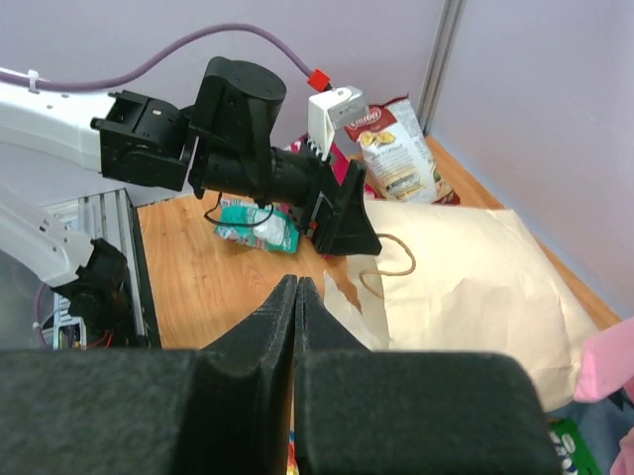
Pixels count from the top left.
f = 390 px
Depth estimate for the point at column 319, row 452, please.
About 2.8 cm
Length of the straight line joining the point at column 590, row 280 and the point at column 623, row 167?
About 20.6 cm
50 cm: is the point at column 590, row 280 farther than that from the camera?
Yes
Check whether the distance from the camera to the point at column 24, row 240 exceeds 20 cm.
Yes
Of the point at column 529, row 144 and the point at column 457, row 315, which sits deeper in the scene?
The point at column 529, row 144
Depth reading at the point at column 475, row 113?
About 82.9 cm
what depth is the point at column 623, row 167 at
About 58.0 cm
